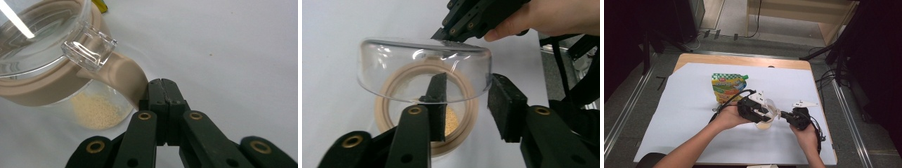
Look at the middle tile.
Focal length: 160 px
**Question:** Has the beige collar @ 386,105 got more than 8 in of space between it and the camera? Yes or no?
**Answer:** no

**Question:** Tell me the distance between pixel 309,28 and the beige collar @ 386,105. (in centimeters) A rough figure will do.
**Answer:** 27 cm

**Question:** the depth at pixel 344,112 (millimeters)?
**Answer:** 200 mm

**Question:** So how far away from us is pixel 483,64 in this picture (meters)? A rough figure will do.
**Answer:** 0.09 m

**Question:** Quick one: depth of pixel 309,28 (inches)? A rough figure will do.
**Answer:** 10 in

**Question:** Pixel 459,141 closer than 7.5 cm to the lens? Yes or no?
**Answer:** no

